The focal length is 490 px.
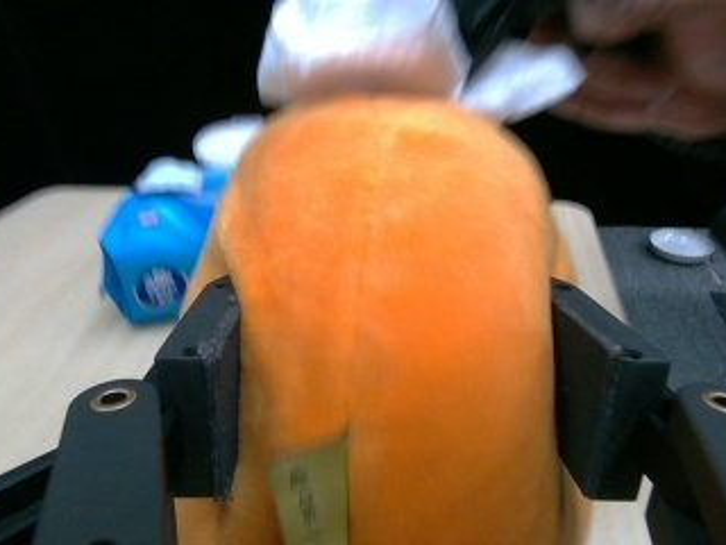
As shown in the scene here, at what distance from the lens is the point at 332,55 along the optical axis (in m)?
0.108

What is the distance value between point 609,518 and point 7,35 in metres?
1.343

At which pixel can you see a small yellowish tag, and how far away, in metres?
(311,496), 0.076 metres

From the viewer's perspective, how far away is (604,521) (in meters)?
0.210

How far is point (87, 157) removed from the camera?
3.825ft

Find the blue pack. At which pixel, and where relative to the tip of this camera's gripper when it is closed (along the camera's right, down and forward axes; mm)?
[159, 284], offset (-139, 1, 205)

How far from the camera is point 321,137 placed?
0.093 metres

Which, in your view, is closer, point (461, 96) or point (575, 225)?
point (461, 96)

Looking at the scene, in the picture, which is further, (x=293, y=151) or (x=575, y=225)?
(x=575, y=225)

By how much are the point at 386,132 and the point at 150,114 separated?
1167mm

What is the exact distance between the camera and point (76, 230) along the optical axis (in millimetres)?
473

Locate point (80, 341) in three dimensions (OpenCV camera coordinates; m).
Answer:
(-0.195, 0.048, 0.330)

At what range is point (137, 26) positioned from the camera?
3.267ft

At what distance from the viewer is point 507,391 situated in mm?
79

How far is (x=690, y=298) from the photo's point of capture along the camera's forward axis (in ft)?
4.359

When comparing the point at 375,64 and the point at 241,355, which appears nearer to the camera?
the point at 241,355

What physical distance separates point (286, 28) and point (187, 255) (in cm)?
22.5

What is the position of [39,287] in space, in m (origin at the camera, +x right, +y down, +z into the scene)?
(-0.265, 0.012, 0.390)

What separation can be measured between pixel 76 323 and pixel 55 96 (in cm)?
100.2
